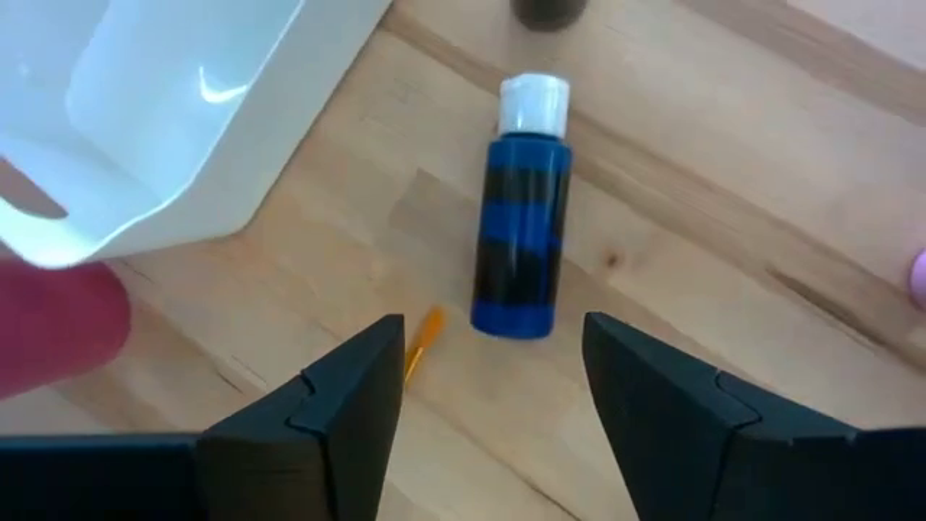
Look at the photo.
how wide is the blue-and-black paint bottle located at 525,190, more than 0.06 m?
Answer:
Nope
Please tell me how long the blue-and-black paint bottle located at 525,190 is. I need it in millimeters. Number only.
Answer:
98
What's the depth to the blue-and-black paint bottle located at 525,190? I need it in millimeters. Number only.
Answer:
174
